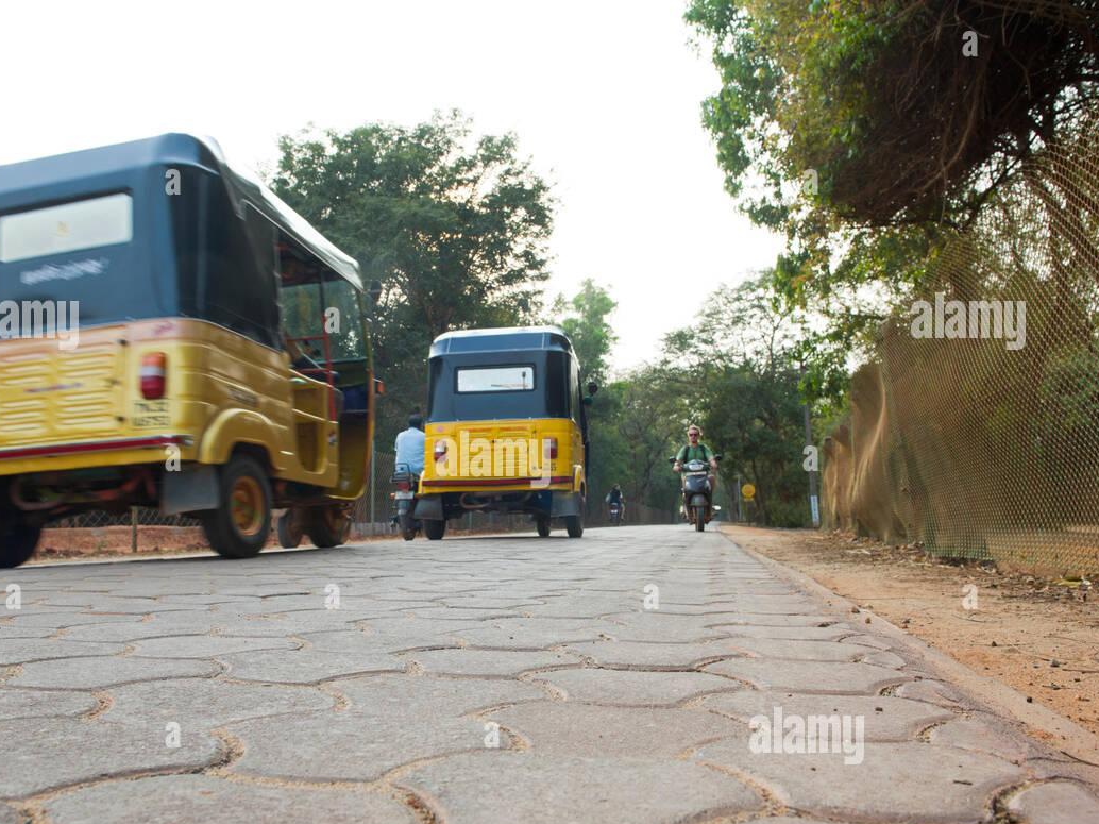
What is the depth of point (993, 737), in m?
2.12
